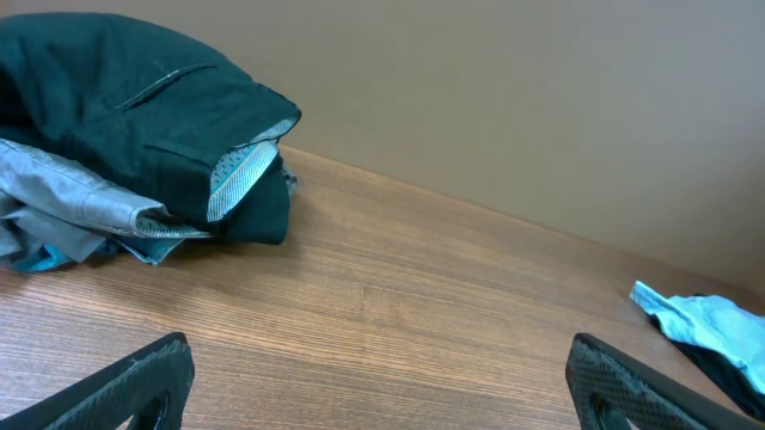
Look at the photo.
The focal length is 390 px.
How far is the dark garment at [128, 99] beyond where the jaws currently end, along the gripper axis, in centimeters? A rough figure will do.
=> The dark garment at [128, 99]: 24cm.
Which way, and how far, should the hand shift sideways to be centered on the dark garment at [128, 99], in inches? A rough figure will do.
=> It comes to 8in left.
